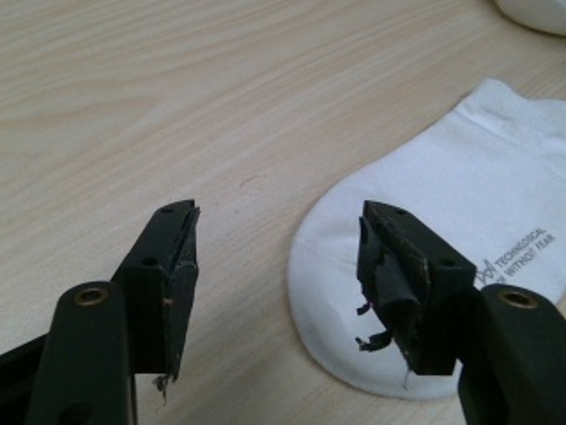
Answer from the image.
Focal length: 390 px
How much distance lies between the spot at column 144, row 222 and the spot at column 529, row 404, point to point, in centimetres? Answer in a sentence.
The direct distance between the spot at column 144, row 222 and the spot at column 529, row 404 works out to 11.9 centimetres.
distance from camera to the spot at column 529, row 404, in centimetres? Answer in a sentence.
Relative to the camera, the spot at column 529, row 404 sits at a depth of 5.3 centimetres.
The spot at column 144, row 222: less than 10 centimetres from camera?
No
